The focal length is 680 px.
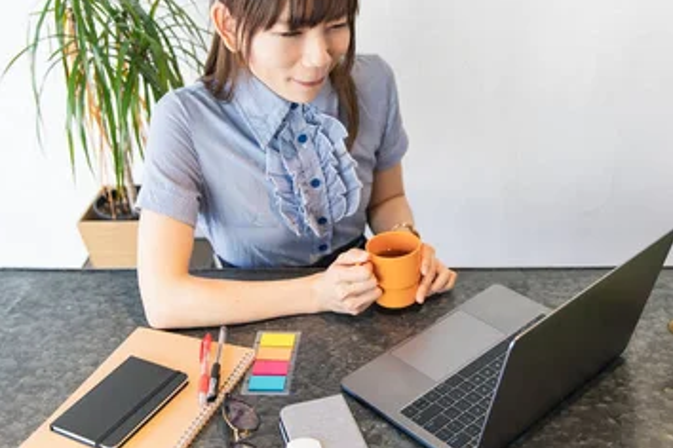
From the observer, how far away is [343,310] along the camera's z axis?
1.08m

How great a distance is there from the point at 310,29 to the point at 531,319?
582mm

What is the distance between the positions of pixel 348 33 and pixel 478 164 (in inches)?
38.5

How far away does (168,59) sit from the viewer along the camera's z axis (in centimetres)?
170

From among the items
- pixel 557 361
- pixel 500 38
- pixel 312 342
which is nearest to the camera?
pixel 557 361

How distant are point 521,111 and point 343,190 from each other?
0.85 m

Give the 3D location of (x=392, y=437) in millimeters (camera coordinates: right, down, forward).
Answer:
(72, 269, 881)

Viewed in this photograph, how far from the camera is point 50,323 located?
3.67ft

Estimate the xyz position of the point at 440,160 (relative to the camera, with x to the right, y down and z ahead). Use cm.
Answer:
(31, -19, 204)

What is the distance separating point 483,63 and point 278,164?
0.87m

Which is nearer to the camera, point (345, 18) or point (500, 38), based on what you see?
point (345, 18)

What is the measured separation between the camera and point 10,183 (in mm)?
2165

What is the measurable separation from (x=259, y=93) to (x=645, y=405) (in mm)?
802

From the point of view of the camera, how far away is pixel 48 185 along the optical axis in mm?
2164

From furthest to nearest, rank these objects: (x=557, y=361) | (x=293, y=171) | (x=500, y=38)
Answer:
(x=500, y=38) → (x=293, y=171) → (x=557, y=361)

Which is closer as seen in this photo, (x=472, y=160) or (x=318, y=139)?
(x=318, y=139)

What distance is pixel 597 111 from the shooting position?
1.93 metres

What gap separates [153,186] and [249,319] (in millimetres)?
291

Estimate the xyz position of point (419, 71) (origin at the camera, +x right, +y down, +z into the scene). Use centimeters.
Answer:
(23, -43, 190)

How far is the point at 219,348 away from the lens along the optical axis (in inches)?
40.6

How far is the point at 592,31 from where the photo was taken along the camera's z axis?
181 cm

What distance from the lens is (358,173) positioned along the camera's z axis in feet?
4.65
